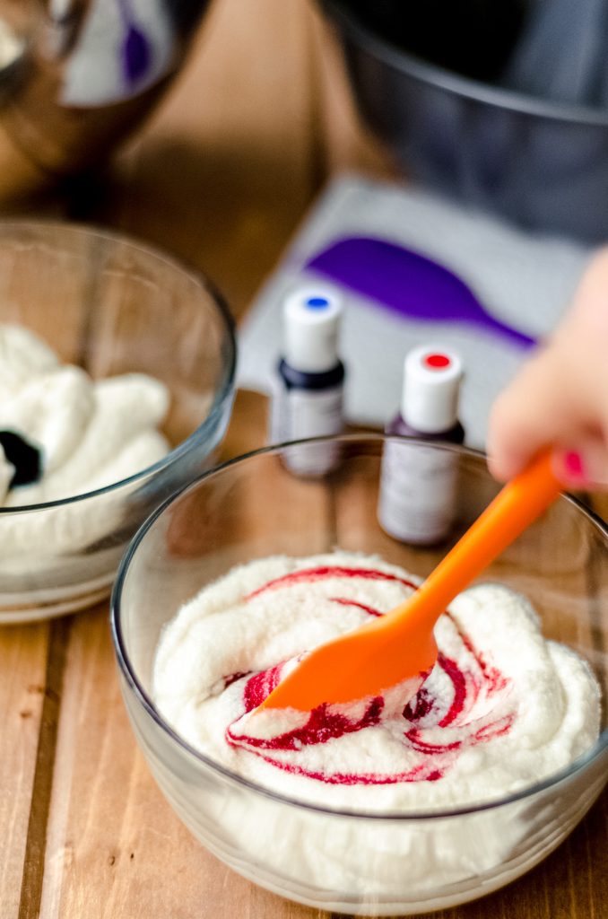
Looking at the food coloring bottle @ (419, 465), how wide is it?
1.0 inches
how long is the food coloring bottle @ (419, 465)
2.7 inches
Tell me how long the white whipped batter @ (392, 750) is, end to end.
5.5 inches
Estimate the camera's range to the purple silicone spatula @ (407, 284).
29.2 inches
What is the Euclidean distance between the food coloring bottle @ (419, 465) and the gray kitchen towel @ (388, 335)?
5.7 inches
